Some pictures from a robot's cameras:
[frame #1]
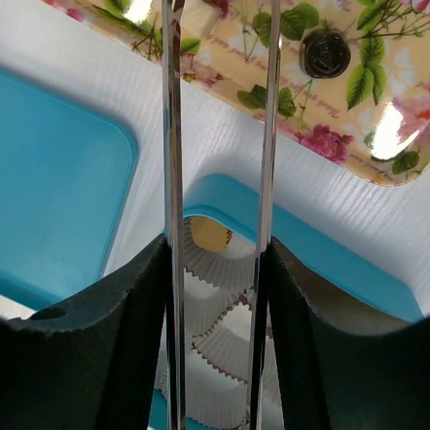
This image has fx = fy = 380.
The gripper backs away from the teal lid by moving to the right.
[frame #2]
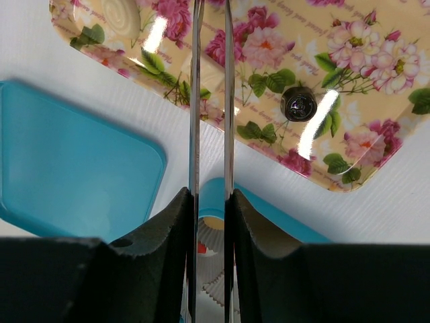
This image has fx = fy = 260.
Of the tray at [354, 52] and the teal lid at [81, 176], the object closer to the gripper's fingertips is the tray.
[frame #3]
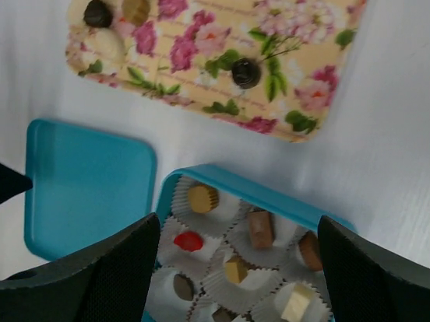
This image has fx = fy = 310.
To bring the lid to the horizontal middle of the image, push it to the right.
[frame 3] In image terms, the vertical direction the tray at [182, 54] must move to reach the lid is down.
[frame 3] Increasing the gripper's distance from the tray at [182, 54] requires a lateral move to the right.
